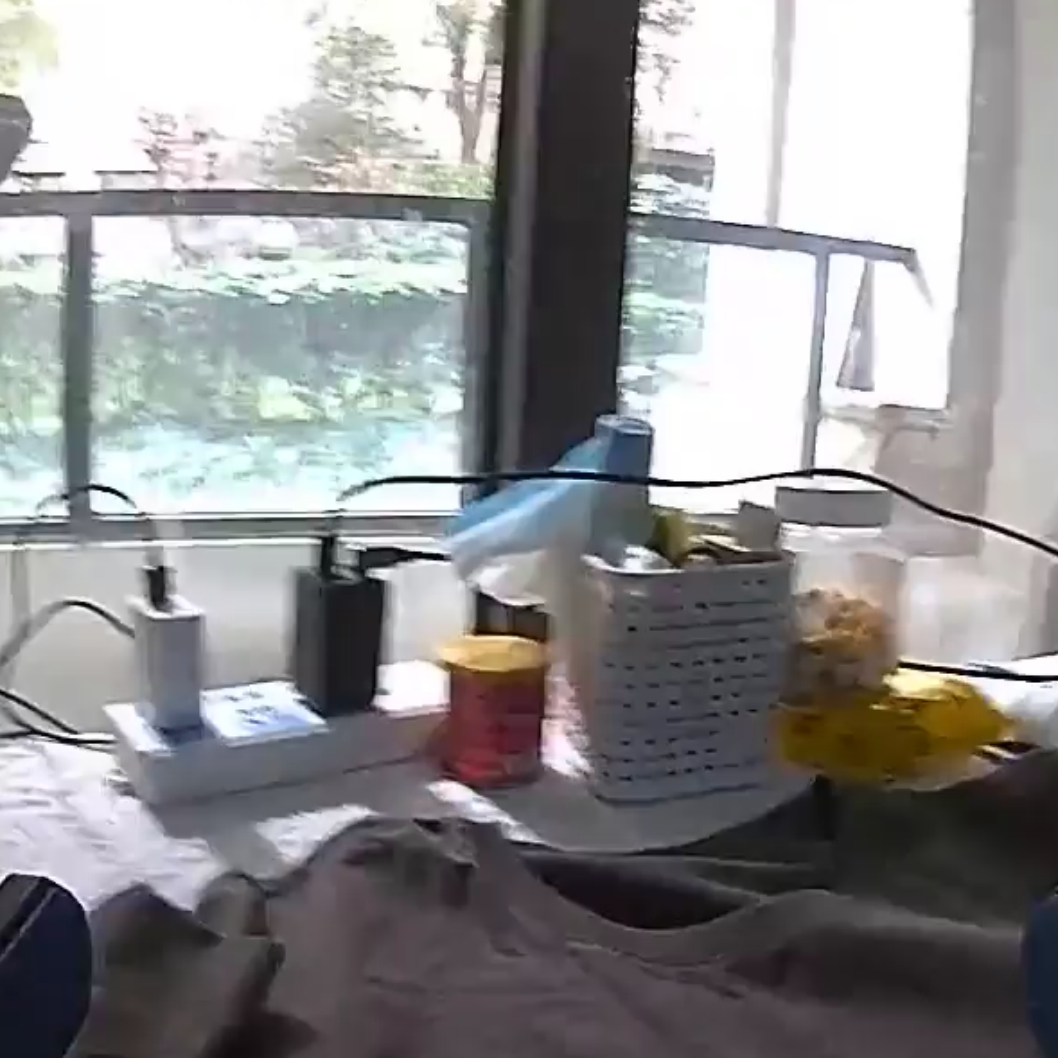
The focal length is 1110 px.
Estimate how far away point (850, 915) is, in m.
0.376
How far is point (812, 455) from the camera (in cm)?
237.7
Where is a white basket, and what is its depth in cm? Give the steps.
Pixel: (679, 656)
Edges: (570, 678), (785, 678)
Size in the image = 785 − 570 = 215 px
Real size ≈ 10.4 cm
Distance = focal length × real size ÷ size in the image = 1110 × 10.4 ÷ 215 = 53.7 cm
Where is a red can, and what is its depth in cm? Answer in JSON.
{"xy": [491, 746], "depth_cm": 52.0}
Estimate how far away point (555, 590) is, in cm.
54.0
